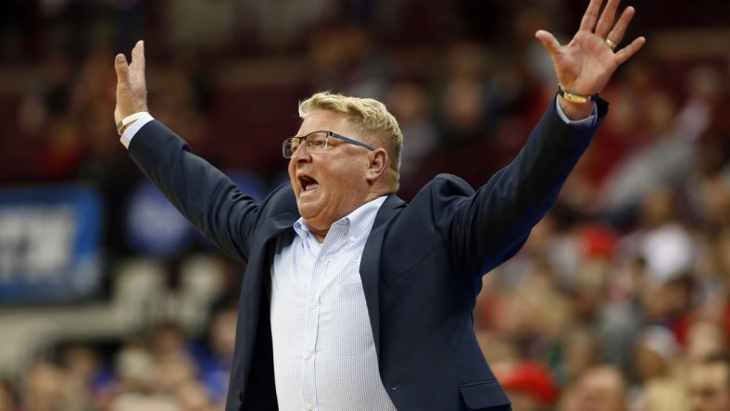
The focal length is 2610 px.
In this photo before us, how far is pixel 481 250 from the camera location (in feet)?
23.6

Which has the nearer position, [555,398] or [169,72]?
[555,398]

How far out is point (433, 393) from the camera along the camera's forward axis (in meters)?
7.17

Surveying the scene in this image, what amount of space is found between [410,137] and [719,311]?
7.67m

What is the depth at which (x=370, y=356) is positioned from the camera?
741 cm

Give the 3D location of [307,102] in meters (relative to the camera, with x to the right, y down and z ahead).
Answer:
(-0.18, -0.33, 8.27)

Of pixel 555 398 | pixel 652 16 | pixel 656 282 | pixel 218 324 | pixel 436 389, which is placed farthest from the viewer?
pixel 652 16

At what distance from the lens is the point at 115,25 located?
95.2 feet

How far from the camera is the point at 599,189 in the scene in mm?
19234

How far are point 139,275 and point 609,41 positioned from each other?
55.8 ft

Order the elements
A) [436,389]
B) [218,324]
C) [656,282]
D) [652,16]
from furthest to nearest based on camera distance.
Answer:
1. [652,16]
2. [218,324]
3. [656,282]
4. [436,389]

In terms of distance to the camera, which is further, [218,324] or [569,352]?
[218,324]

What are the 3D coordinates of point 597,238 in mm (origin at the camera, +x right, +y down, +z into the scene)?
(1564, 222, 17578)

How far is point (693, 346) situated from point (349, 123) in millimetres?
5856

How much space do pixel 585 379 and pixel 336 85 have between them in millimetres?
10590

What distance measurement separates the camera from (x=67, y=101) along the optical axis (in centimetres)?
2712

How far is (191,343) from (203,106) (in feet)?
19.3

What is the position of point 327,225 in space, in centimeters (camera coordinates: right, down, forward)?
(-12, 6, 801)

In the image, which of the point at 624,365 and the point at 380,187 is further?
the point at 624,365

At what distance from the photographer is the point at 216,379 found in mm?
17859

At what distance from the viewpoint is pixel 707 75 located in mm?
20625

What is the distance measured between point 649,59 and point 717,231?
12.5 feet

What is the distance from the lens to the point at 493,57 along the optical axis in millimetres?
22703
